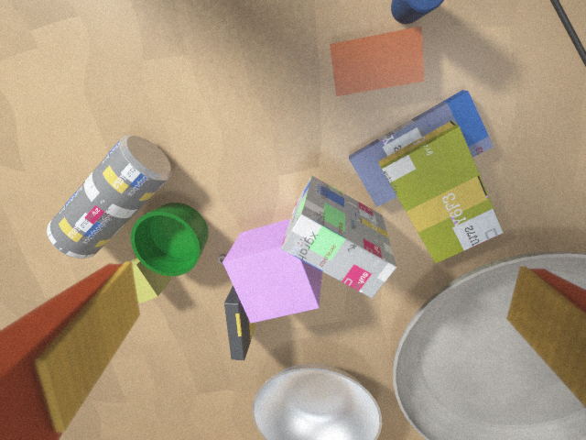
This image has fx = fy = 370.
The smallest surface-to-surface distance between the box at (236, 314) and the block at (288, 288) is 0.009 metres.
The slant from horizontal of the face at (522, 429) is 25°.
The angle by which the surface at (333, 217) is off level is 90°.
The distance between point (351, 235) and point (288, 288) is 0.089 metres.
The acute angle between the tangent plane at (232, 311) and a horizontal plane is 0°.
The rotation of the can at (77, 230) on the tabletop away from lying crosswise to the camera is 43°.
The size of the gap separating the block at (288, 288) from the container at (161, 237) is 0.031 metres.
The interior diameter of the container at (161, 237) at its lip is 0.062 metres.
